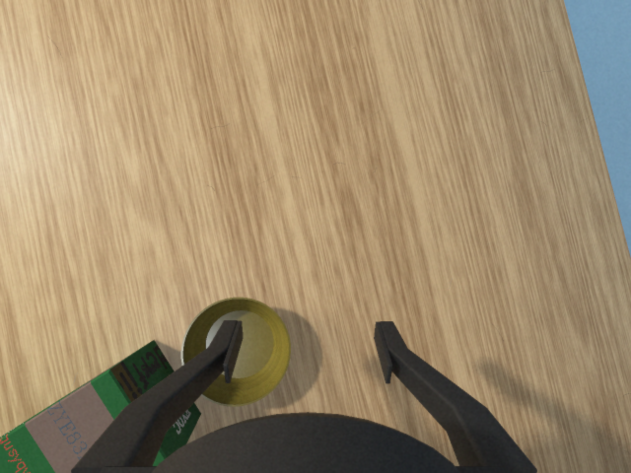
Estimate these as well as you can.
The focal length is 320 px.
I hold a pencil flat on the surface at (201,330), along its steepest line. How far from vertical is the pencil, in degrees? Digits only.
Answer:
36
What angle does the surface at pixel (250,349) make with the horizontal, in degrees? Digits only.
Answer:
0
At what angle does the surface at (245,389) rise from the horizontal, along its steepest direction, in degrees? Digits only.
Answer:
56
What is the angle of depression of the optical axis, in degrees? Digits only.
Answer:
83
